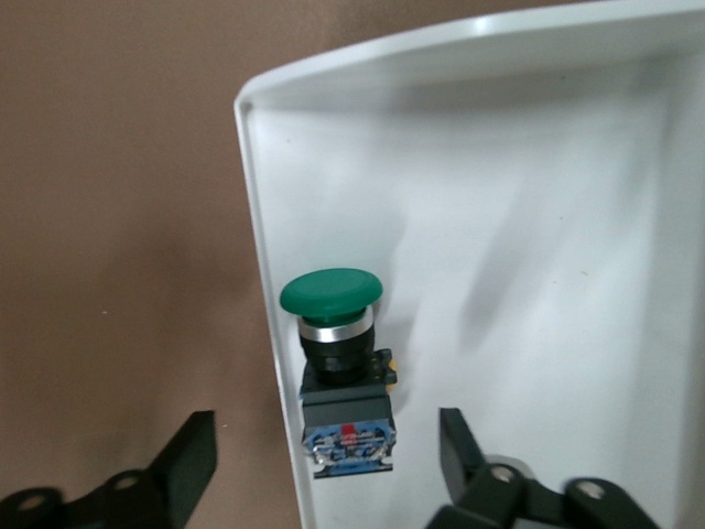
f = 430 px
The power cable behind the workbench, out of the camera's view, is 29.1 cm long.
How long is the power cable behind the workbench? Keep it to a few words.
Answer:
29.1 cm
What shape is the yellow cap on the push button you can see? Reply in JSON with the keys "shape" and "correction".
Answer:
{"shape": "round, mushroom-like", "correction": "the cap is green, not yellow"}
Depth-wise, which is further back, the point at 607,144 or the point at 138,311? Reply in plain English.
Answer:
Between the point at 607,144 and the point at 138,311, the more distant from the lens is the point at 138,311.
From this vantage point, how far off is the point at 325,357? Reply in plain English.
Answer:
In this image, the depth of the point at 325,357 is roughly 17.1 centimetres.
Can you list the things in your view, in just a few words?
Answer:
Push button, white tray, brown surface, black gripper fingers
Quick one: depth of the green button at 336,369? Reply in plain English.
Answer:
The green button at 336,369 is at a depth of 17.3 centimetres.
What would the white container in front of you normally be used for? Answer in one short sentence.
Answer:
It is normally used for holding or carrying items.
